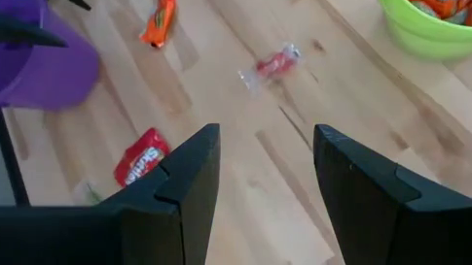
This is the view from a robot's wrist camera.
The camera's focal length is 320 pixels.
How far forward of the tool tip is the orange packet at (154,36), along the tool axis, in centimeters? 34.9
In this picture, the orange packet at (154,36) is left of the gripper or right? left
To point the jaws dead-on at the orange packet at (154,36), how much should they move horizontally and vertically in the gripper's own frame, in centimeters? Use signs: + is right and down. (-14.0, 3.2)
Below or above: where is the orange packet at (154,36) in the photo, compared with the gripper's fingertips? above
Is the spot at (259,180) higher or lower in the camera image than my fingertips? lower
